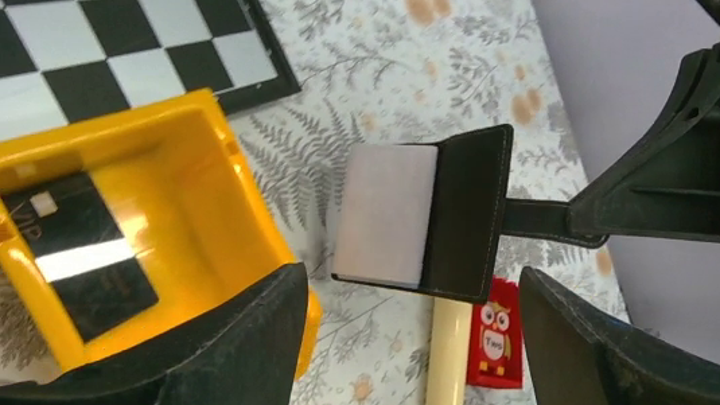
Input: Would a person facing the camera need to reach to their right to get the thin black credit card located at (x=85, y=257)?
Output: Yes
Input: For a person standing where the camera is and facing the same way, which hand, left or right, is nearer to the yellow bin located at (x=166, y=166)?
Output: Left
